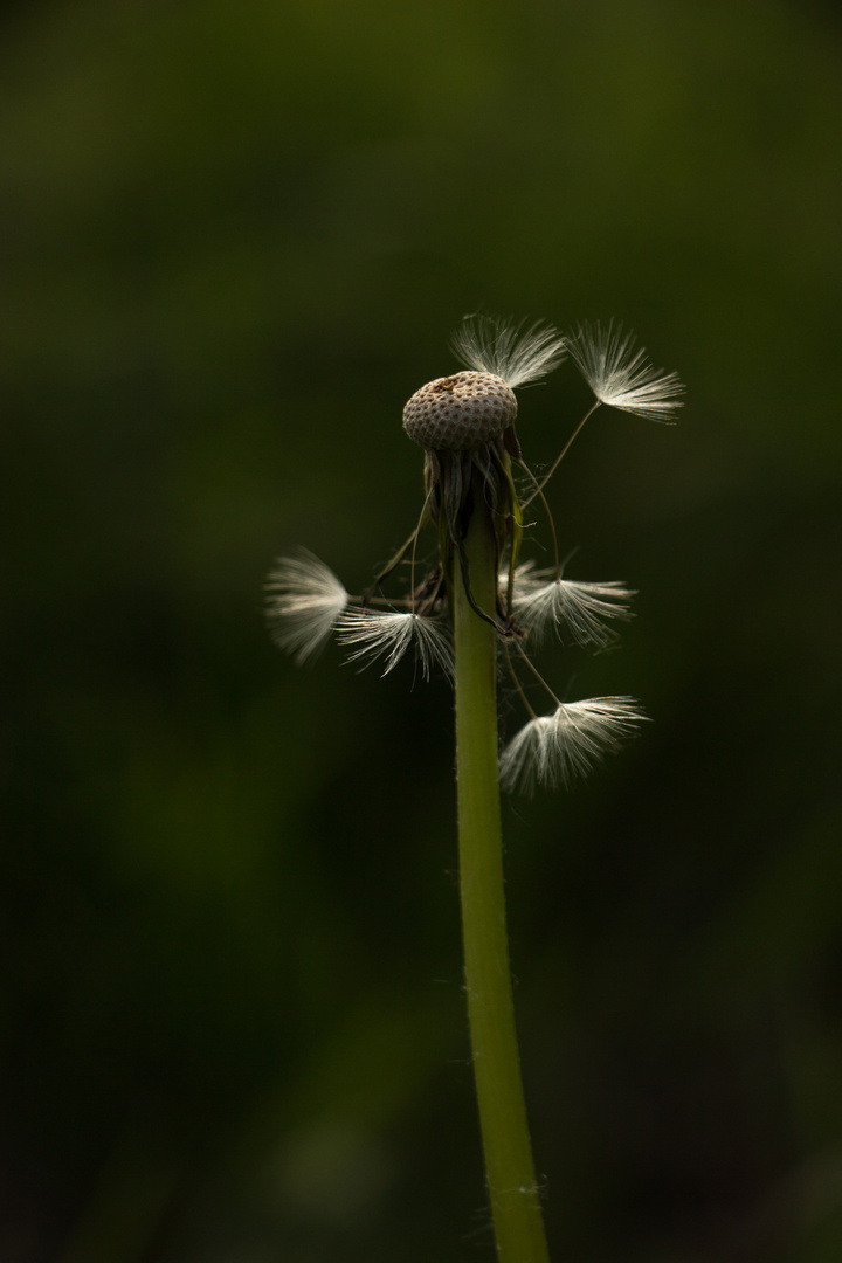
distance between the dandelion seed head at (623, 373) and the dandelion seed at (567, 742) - 32 mm
